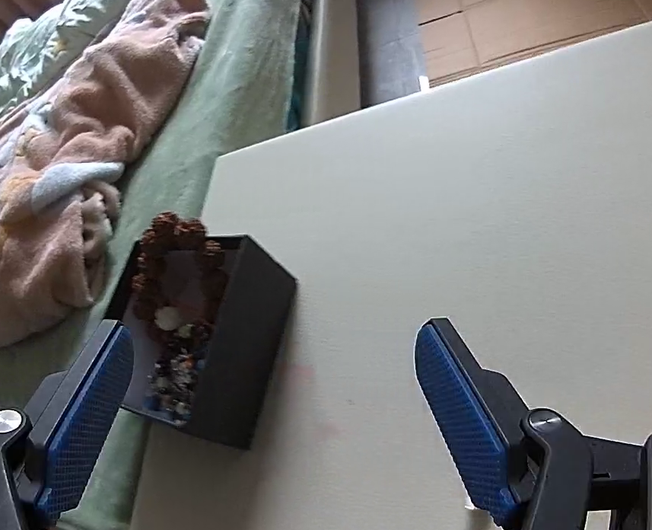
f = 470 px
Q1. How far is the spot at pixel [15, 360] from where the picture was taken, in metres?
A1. about 0.430 m

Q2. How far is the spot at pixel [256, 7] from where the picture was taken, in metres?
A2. about 0.596 m

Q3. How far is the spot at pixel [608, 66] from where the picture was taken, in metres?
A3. about 0.256 m

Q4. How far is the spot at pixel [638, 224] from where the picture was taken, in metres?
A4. about 0.211 m

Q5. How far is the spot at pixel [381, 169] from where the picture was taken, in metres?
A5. about 0.320 m

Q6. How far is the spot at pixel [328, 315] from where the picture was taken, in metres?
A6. about 0.285 m

